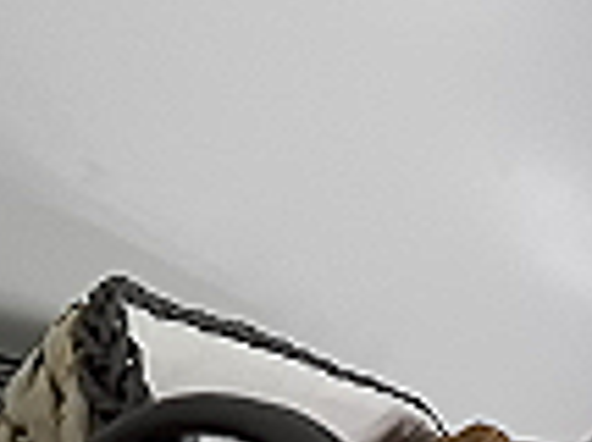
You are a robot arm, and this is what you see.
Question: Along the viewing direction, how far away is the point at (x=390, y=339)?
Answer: About 0.664 m.

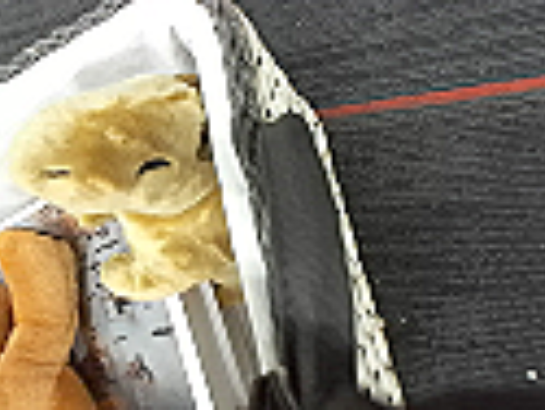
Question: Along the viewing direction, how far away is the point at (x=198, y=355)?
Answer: About 0.201 m.

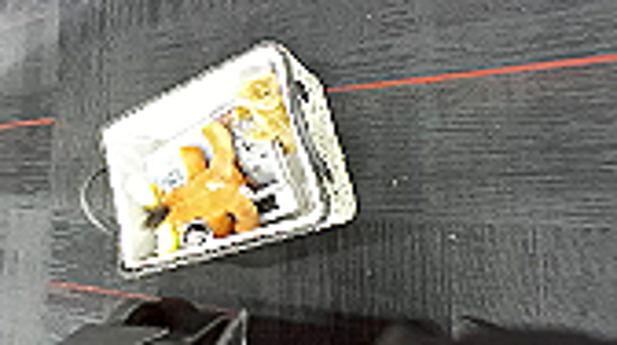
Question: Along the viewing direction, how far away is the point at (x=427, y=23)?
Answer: About 0.566 m.

